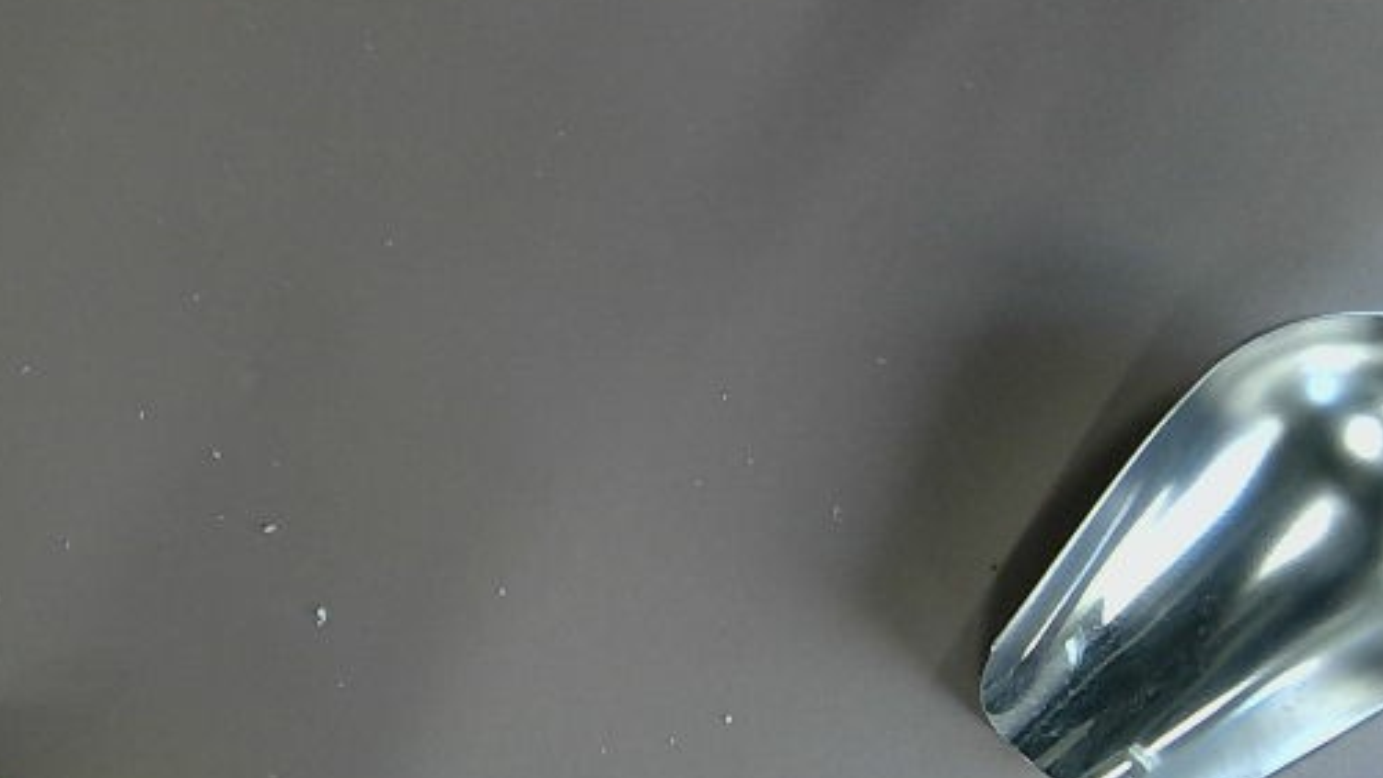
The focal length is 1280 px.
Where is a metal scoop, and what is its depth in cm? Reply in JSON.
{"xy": [1271, 575], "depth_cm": 32.8}
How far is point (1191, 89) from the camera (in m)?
0.34
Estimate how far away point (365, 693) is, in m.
0.35
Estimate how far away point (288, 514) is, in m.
0.34
